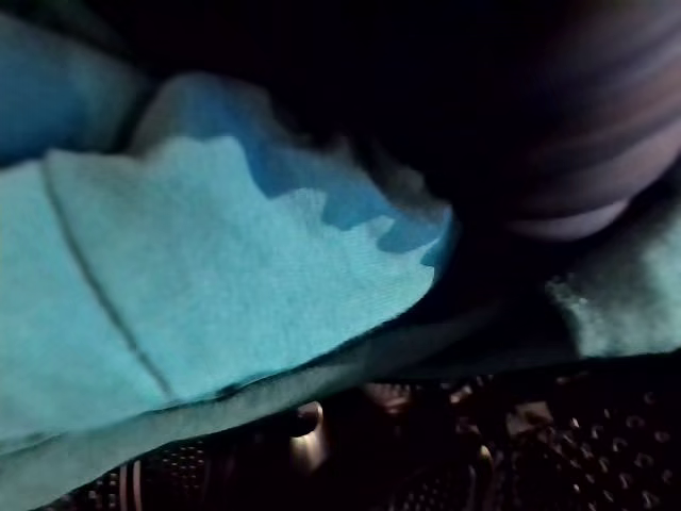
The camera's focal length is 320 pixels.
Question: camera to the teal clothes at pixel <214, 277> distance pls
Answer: approximately 0.060m

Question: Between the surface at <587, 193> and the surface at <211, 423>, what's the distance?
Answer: approximately 0.091m

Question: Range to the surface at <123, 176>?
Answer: approximately 0.055m

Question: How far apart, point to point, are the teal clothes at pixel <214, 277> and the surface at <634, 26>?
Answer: approximately 0.069m

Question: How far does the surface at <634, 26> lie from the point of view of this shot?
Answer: approximately 0.036m

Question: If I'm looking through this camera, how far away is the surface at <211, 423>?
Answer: approximately 0.076m

